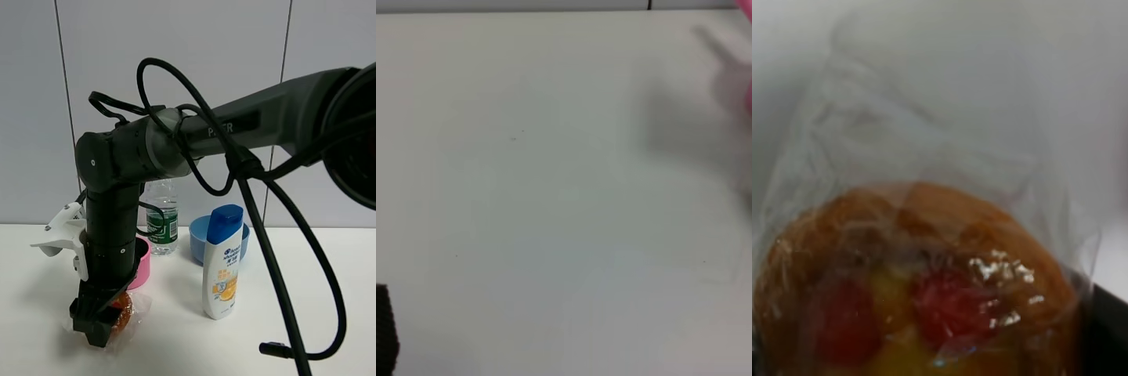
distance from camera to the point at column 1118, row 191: 14 centimeters.
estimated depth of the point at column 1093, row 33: 12 centimeters.
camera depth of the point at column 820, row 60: 13 centimeters.
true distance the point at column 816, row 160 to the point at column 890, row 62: 4 centimeters.
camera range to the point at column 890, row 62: 13 centimeters.
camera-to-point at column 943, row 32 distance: 12 centimeters.
